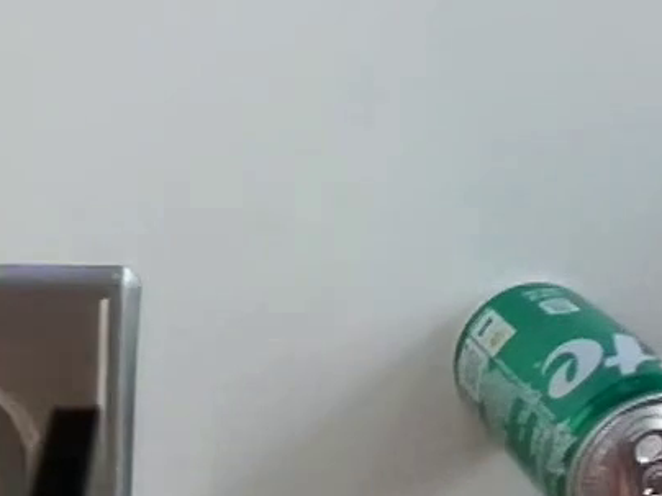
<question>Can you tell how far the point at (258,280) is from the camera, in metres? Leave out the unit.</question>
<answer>0.419</answer>
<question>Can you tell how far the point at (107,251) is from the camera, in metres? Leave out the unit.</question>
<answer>0.404</answer>
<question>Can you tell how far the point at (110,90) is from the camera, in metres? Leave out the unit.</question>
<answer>0.391</answer>
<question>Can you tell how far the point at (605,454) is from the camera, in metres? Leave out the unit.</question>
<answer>0.353</answer>
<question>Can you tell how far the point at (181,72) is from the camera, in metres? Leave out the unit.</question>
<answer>0.394</answer>
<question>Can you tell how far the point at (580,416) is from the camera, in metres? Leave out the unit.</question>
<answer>0.357</answer>
